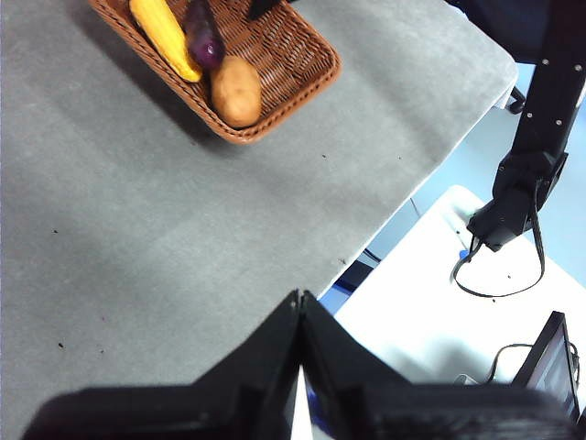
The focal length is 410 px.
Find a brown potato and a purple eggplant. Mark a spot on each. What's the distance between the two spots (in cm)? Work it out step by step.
Brown potato: pixel (236, 80), depth ≈ 51.8 cm
Purple eggplant: pixel (206, 48), depth ≈ 49.4 cm
Gap in the image plane ≈ 4.4 cm
Depth gap = 51.8 − 49.4 = 2.4 cm
Straight-line distance = √(gap in the image plane² + depth gap²) = √(4.4² + 2.4²) = 5.0 cm
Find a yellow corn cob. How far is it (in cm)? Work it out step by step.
Position in the image: (153, 14)
Edge pixels: (154, 46), (181, 30)
Size in the image = √((181 − 154)² + (46 − 30)²) = 31 px
Physical size ≈ 3.8 cm
Distance from the camera = focal length × physical size ÷ size in the image = 410 × 3.8 ÷ 31 = 50.3 cm
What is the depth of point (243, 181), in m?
0.537
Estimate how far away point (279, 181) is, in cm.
55.3
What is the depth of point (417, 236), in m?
0.573
